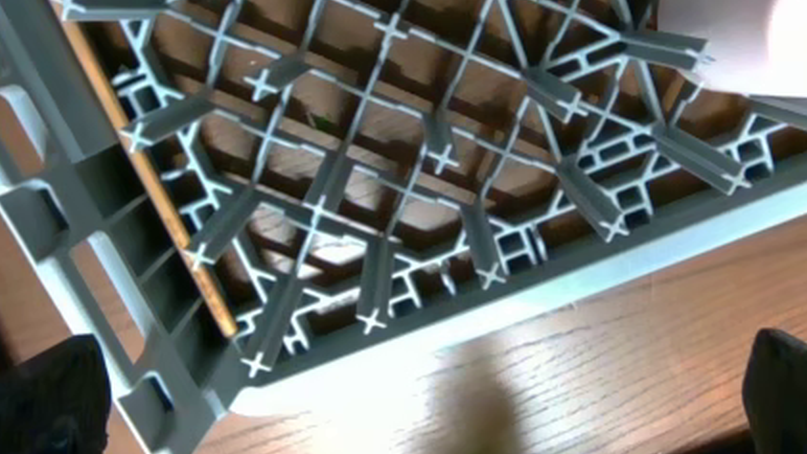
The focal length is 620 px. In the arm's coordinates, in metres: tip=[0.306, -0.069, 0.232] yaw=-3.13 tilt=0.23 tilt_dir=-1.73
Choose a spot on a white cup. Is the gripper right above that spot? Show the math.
White cup: pixel (804, 0)
Where the gripper would land: (414, 132)
Error right in the image ≈ 0.136 m
Error up in the image ≈ 0.063 m
Image right, in the arm's axes = (cos(yaw), sin(yaw)) = (cos(-3.13), sin(-3.13)) = (-1.000, -0.012)
Image up, in the arm's axes = (-sin(yaw), cos(yaw)) = (0.012, -1.000)
Move = error right × image right + error up × image up = 0.136 × (-1.000, -0.012) + 0.063 × (0.012, -1.000) = (-0.135, -0.065) m
Target = tip + move = (0.306, -0.069) + (-0.135, -0.065) = (0.171, -0.134) m
Length of the move = √((-0.135)² + (-0.065)²) = 0.150 m
Lined up (within 0.02 m)? 0.150 ≥ 0.02, so no
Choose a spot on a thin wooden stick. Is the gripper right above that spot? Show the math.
Thin wooden stick: pixel (207, 284)
Where the gripper would land: (414, 132)
Error right in the image ≈ -0.111 m
Error up in the image ≈ -0.081 m
Image right, in the arm's axes = (cos(yaw), sin(yaw)) = (cos(-3.13), sin(-3.13)) = (-1.000, -0.012)
Image up, in the arm's axes = (-sin(yaw), cos(yaw)) = (0.012, -1.000)
Move = error right × image right + error up × image up = -0.111 × (-1.000, -0.012) + (-0.081) × (0.012, -1.000) = (0.110, 0.082) m
Target = tip + move = (0.306, -0.069) + (0.110, 0.082) = (0.416, 0.013) m
Length of the move = √(0.110² + 0.082²) = 0.137 m
Lined up (within 0.02 m)? 0.137 ≥ 0.02, so no
